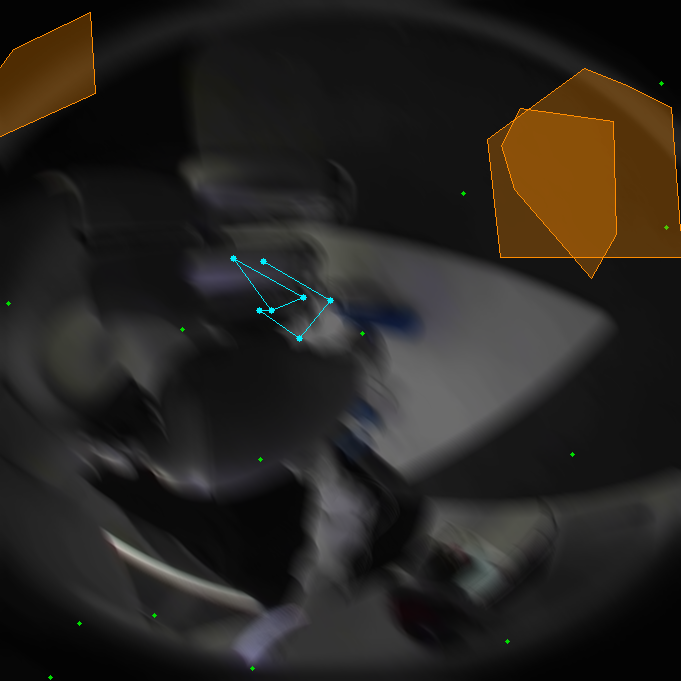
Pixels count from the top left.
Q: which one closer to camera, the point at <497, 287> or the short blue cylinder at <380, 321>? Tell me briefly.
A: It's the point at <497, 287>.
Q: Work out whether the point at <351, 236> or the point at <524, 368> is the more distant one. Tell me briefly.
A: The point at <351, 236>, by depth.
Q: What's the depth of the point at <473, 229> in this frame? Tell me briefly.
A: Depth: 68 mm.
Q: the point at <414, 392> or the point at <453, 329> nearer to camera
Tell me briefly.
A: Going with the point at <453, 329>.
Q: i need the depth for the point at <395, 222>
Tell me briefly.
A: Somewhere near 90 mm.
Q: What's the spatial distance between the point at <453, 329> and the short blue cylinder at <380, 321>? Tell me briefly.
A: My estimate is 36 mm.
